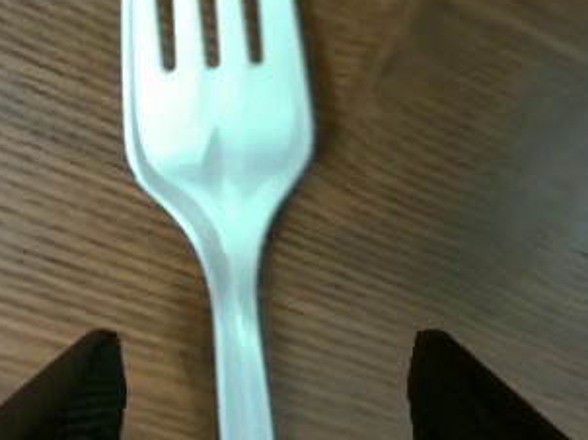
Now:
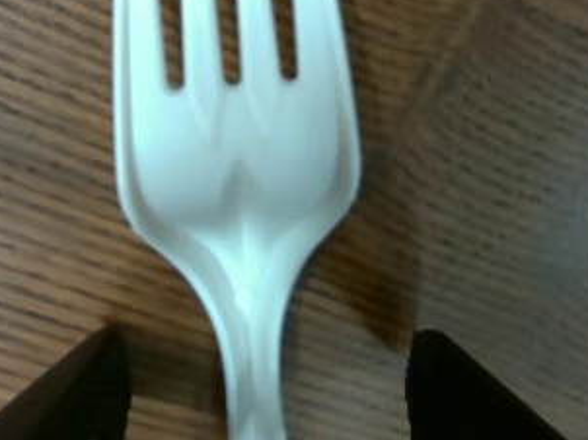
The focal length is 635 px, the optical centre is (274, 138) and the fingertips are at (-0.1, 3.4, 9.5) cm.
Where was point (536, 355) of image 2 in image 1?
[472, 295]
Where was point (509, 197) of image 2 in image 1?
[444, 163]
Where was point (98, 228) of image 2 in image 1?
[107, 188]
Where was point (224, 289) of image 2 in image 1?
[212, 238]
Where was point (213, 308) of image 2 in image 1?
[202, 255]
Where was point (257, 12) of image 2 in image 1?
[232, 12]
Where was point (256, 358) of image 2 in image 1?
[237, 297]
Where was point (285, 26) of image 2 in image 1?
[253, 22]
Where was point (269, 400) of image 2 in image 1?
[250, 335]
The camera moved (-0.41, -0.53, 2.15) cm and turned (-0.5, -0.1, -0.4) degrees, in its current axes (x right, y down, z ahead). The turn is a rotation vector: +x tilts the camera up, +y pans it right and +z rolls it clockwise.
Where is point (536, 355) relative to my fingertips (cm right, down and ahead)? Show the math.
Match in image 1: (472, 295)
Lens distortion: small
With the camera's turn undone = (472, 295) rotated by (0.5, 0.1, 0.4) degrees = (472, 291)
Shift in x = 472 - 536 = -64 px
Pixels from centre = 472 - 274 = 198 px
Depth = (focal length * move right - pixels from centre * move ahead) / shift = (635 * (-0.41) - 198 * 2.15) / (-64) = (-260.35 - 425.7) / (-64) = -686.05 / (-64) = 10.7 cm
Right of the camera = (x - centre x) * depth / focal length = (536 - 274) * 10.7 / 635 = 4.4 cm
Down from the camera = (y - centre y) * depth / focal length = (355 - 138) * 10.7 / 635 = 3.7 cm
From the fingertips = (right, down, depth) - fingertips = (4.4, 3.7, 10.7) - (-0.1, 3.4, 9.5) = (4.5, 0.3, 1.2) cm
Between the fingers? maybe
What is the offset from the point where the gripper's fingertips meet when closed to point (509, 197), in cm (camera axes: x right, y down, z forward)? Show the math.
Match in image 1: (444, 163)
Lens distortion: small
With the camera's turn undone = (444, 163) rotated by (0.5, 0.1, 0.4) degrees = (445, 159)
Shift in x = 445 - 509 = -64 px
Pixels from centre = 445 - 274 = 171 px
Depth = (focal length * move right - pixels from centre * move ahead) / shift = (635 * (-0.41) - 171 * 2.15) / (-64) = (-260.35 - 367.65) / (-64) = -628 / (-64) = 9.8 cm
Right of the camera = (x - centre x) * depth / focal length = (509 - 274) * 9.8 / 635 = 3.6 cm
Down from the camera = (y - centre y) * depth / focal length = (197 - 138) * 9.8 / 635 = 0.9 cm
From the fingertips = (right, down, depth) - fingertips = (3.6, 0.9, 9.8) - (-0.1, 3.4, 9.5) = (3.7, -2.5, 0.3) cm
Between the fingers? no
